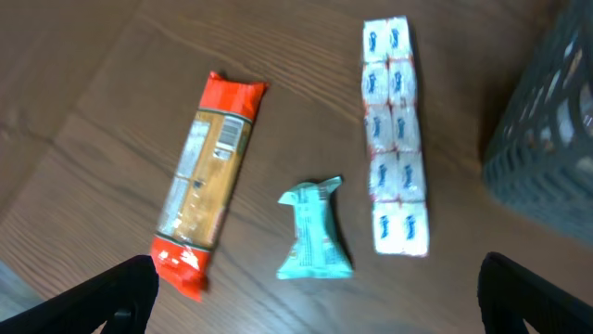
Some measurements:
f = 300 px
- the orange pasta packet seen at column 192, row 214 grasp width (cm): 7.9
